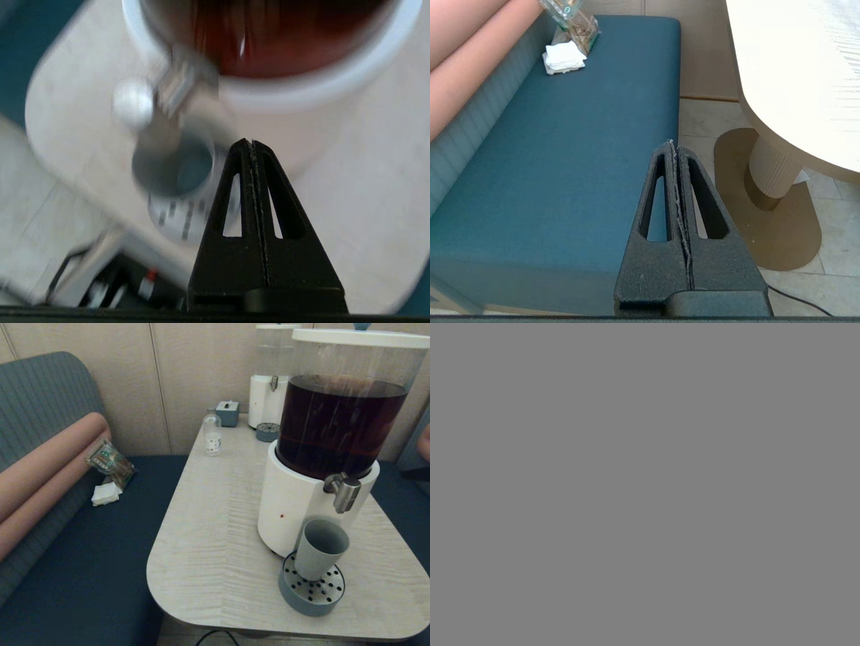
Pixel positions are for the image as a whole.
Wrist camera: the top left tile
The spot at (x=17, y=187) has a depth from the camera of 54.0 inches.
The cup @ (x=179, y=172) has a depth from the camera of 9.6 inches.
As the crow flies, the cup @ (x=179, y=172) to the spot at (x=41, y=189) is 52.9 inches.
